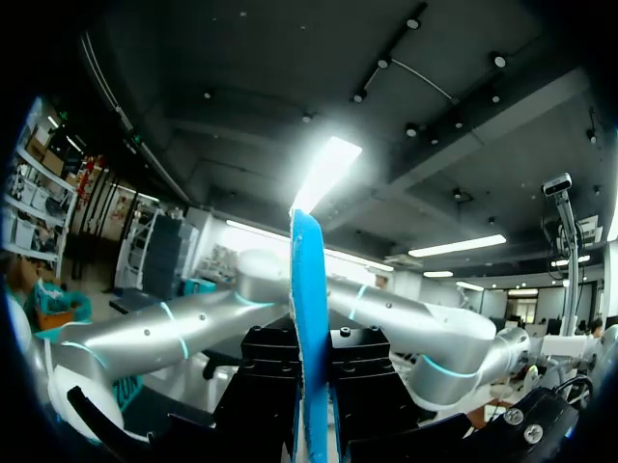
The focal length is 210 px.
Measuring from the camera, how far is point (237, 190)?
4151mm

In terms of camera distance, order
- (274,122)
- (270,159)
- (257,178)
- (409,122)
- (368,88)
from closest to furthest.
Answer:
(368,88) < (409,122) < (274,122) < (270,159) < (257,178)

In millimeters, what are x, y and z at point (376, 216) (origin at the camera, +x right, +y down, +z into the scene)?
(1170, -381, 3743)

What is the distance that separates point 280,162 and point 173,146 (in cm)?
208.5

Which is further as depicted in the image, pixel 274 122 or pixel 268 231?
pixel 268 231

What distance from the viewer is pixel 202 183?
4.086 m

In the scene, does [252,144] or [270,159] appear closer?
[252,144]

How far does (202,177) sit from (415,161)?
411.1 centimetres

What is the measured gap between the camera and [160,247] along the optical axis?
153.2 cm

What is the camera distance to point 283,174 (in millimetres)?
3164

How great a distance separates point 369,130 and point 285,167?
56.43 inches

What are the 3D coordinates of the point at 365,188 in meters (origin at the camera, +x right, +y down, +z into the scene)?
(0.755, -0.710, 2.900)

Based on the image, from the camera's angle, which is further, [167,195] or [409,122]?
[167,195]

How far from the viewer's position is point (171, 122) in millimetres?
2177

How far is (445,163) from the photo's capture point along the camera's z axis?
5.326 feet

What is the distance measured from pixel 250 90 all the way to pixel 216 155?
1.646 metres

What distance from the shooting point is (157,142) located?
7.731 ft

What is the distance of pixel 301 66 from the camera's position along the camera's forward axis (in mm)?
1403

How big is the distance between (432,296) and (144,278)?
20.358 feet

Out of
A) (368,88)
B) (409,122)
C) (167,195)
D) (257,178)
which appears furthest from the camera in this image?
(167,195)

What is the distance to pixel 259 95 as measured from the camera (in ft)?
5.999

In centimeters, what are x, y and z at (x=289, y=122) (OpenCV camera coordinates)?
(-30.3, -138.5, 217.9)

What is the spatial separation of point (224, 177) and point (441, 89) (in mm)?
3847
